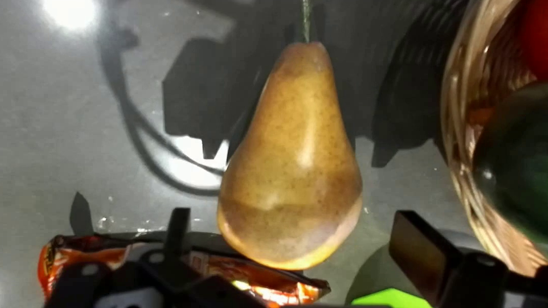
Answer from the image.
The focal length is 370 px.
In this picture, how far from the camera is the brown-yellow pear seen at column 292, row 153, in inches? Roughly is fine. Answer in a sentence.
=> The camera is separated from the brown-yellow pear seen at column 292, row 153 by 6 in.
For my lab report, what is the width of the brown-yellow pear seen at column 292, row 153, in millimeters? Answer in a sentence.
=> The breadth of the brown-yellow pear seen at column 292, row 153 is about 59 mm.
